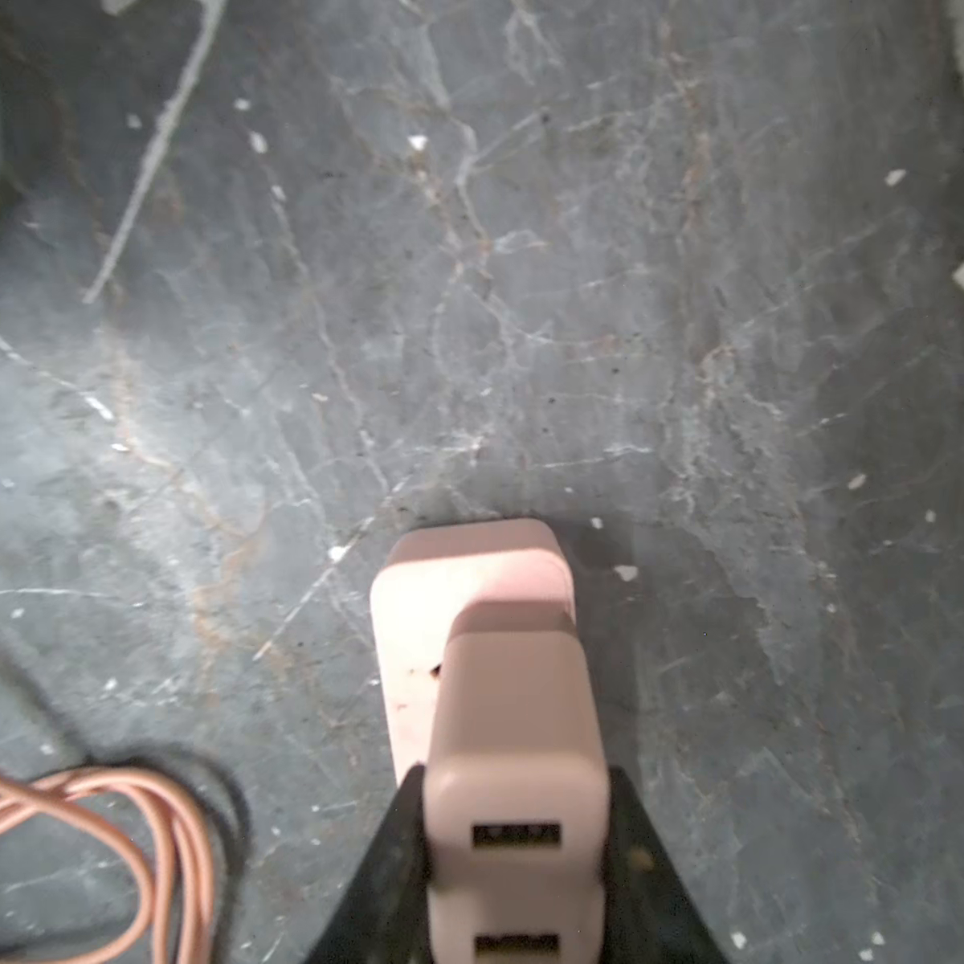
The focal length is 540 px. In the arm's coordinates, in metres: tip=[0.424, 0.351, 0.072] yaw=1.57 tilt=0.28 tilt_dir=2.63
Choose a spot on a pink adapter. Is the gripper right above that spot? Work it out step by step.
Pink adapter: pixel (516, 735)
Going straight down, the gripper lands at: (528, 791)
Error right in the picture ≈ -0.004 m
Error up in the picture ≈ 0.022 m
Picture right, in the arm's axes = (cos(yaw), sin(yaw)) = (cos(1.57), sin(1.57)) = (0.001, 1.000)
Picture up, in the arm's axes = (-sin(yaw), cos(yaw)) = (-1.000, 0.001)
Move = error right × picture right + error up × picture up = -0.004 × (0.001, 1.000) + 0.022 × (-1.000, 0.001) = (-0.022, -0.004) m
New position = tip + move = (0.424, 0.351) + (-0.022, -0.004) = (0.402, 0.347) m
Distance to move = √((-0.022)² + (-0.004)²) = 0.022 m
Lined up (within 0.02 m)? 0.022 ≥ 0.02, so no
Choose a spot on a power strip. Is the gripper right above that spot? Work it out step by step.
Power strip: pixel (475, 568)
Going straight down, the gripper lands at: (528, 791)
Error right in the picture ≈ -0.008 m
Error up in the picture ≈ 0.029 m
Picture right, in the arm's axes = (cos(yaw), sin(yaw)) = (cos(1.57), sin(1.57)) = (0.001, 1.000)
Picture up, in the arm's axes = (-sin(yaw), cos(yaw)) = (-1.000, 0.001)
Move = error right × picture right + error up × picture up = -0.008 × (0.001, 1.000) + 0.029 × (-1.000, 0.001) = (-0.029, -0.008) m
New position = tip + move = (0.424, 0.351) + (-0.029, -0.008) = (0.395, 0.343) m
Distance to move = √((-0.029)² + (-0.008)²) = 0.030 m
Lined up (within 0.02 m)? 0.030 ≥ 0.02, so no
